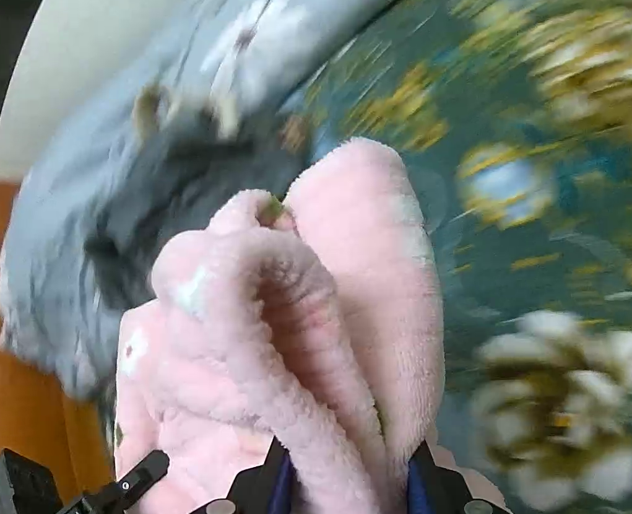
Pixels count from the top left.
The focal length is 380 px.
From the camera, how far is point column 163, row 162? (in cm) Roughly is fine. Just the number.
45
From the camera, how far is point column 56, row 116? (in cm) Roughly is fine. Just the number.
131
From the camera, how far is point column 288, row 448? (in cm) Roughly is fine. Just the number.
9
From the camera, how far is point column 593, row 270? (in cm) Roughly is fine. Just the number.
22
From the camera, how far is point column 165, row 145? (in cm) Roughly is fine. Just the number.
45
